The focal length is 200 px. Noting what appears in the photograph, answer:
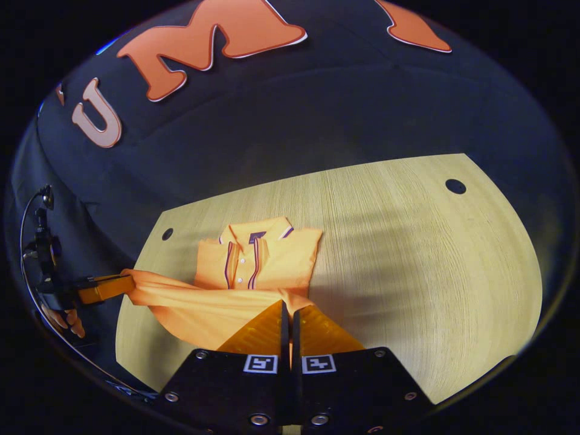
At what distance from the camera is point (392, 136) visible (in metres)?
0.378

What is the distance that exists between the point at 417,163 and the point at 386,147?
104mm

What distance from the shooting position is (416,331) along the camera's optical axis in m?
0.176

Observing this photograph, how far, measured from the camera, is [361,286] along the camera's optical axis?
0.858 feet

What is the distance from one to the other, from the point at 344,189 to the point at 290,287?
27.8 centimetres

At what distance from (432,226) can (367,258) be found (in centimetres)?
14.7

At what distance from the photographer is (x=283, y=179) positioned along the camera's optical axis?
0.544 meters

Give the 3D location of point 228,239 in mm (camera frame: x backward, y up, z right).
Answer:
(-430, -57, -143)

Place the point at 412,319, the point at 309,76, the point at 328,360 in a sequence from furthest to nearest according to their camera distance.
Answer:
the point at 309,76 > the point at 412,319 > the point at 328,360

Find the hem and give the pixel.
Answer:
[201, 305]

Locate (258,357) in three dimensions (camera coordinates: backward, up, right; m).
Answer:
(-0.062, -0.069, -0.013)

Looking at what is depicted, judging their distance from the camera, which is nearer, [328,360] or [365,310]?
[328,360]

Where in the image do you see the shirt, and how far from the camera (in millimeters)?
[261, 260], 338 millimeters

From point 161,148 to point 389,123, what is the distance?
578 millimetres

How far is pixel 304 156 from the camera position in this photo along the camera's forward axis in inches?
18.24

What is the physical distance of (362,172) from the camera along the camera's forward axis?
1.500ft

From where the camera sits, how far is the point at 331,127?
37.8cm

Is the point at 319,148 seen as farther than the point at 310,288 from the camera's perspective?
Yes

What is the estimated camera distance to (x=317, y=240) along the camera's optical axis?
33.0 cm
